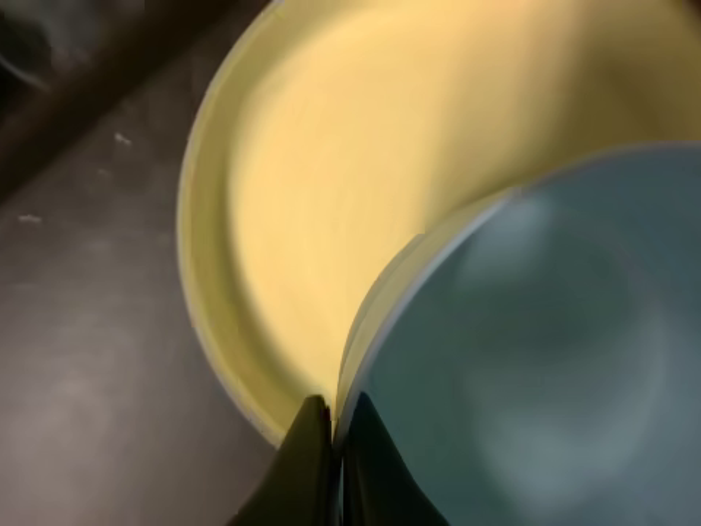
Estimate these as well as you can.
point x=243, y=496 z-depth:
0.177 meters
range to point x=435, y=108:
0.165 meters
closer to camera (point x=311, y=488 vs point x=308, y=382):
point x=311, y=488
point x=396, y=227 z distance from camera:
0.167 meters
